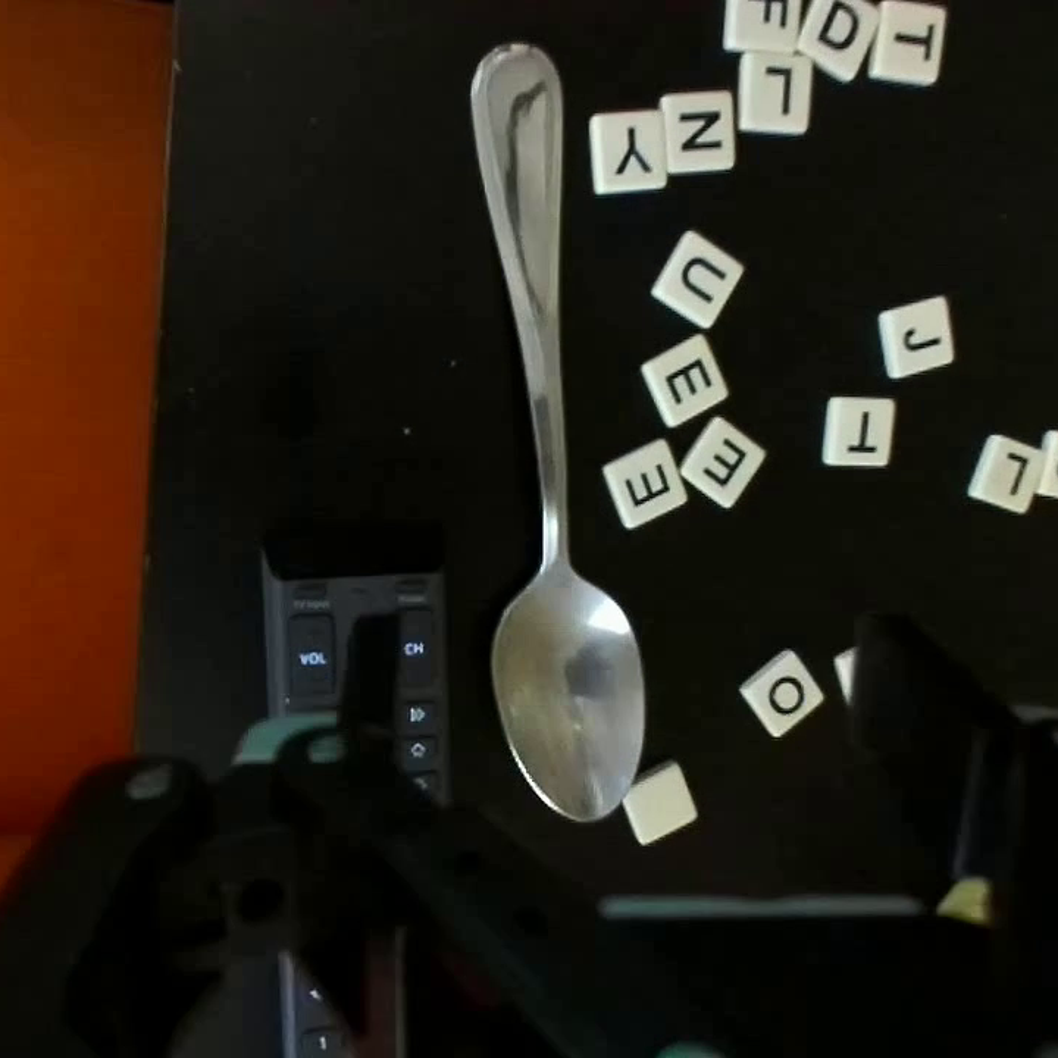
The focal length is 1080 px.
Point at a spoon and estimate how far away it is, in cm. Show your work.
Position in the image: (565, 659)
Edge pixels: (482, 63), (587, 820)
Apparent size = √((587 - 482)² + (820 - 63)²) = 764 px
Actual size ≈ 19.1 cm
Distance from the camera = focal length × actual size / apparent size = 1080 × 19.1 / 764 = 27.0 cm
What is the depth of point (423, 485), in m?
0.279
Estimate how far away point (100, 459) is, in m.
0.680
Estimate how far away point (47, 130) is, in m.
0.639
